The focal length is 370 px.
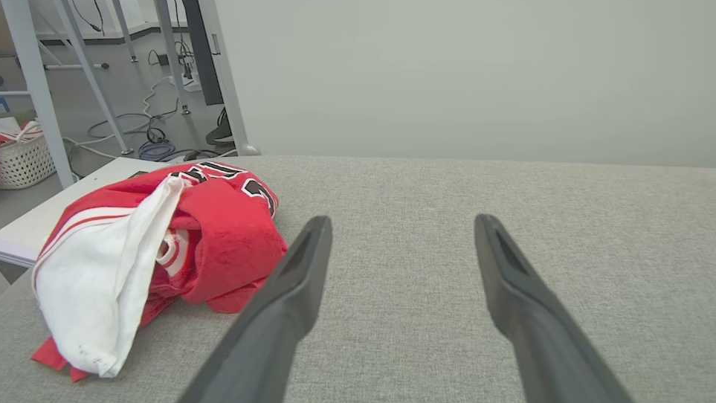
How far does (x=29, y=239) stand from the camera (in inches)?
26.24

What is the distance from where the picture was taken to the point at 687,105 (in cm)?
56.5

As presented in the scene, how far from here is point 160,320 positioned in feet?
0.885

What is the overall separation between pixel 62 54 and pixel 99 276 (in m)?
2.877

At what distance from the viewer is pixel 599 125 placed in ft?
2.011

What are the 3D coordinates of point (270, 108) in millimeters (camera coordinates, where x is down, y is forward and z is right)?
(-177, 707, -165)

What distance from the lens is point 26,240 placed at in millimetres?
667

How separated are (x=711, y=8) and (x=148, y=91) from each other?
2.079 m

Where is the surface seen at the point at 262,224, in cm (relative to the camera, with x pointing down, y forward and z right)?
(1.5, 24.6, -6.2)

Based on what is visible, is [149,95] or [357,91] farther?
[149,95]

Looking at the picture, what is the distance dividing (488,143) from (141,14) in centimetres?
313.2

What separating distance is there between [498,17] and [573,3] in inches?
4.35

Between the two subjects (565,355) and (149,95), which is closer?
(565,355)

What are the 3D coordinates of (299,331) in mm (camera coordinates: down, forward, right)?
(28, 79, -13)

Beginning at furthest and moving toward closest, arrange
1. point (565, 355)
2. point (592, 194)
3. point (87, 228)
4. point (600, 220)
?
point (592, 194), point (600, 220), point (87, 228), point (565, 355)

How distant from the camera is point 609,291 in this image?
0.257 meters

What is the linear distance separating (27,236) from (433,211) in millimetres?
745

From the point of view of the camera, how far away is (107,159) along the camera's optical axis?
1264 mm

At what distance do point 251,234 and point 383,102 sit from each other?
0.479 m

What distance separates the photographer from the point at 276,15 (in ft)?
1.973

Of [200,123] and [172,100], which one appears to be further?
[172,100]

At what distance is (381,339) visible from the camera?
24.2cm

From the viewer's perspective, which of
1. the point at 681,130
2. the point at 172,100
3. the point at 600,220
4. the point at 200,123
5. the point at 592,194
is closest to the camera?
the point at 600,220
